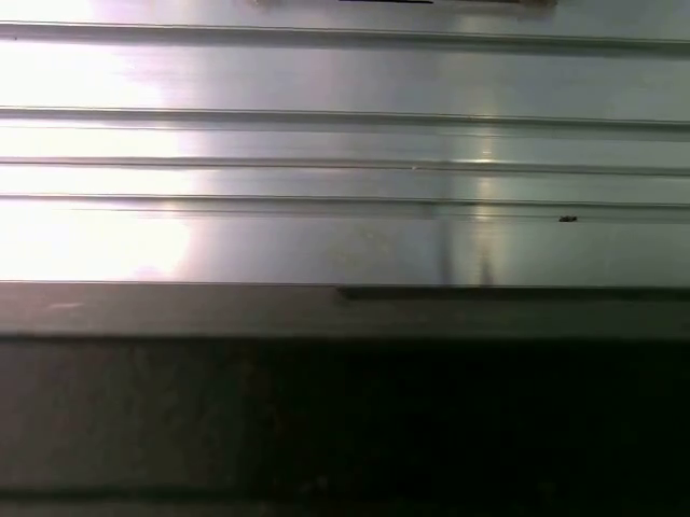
true distance point <548, 78> to point <68, 154> = 0.232 m
range point <67, 228> to point <608, 212> = 0.266 m
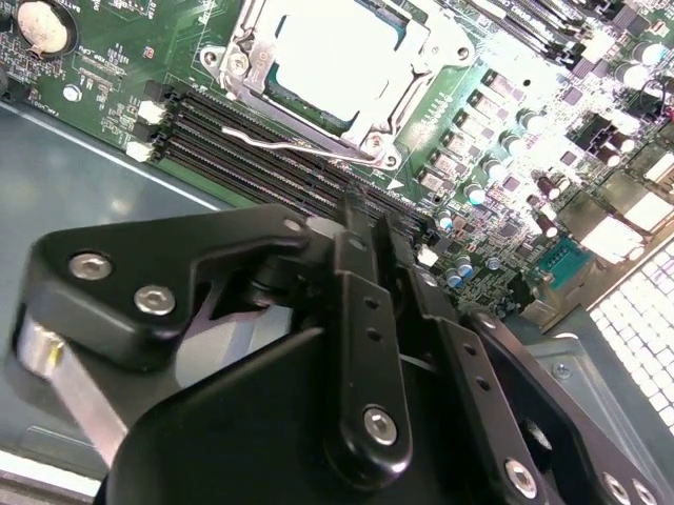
true distance point <315, 355> to point <252, 386> = 0.016 m
range point <407, 387> to point <321, 139> = 0.140 m
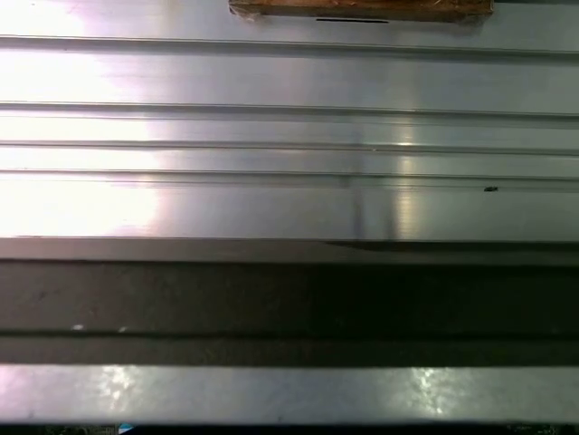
true distance point <125, 34> to point <467, 152> = 0.224 m
range point <532, 126> to point <327, 112> = 0.132 m
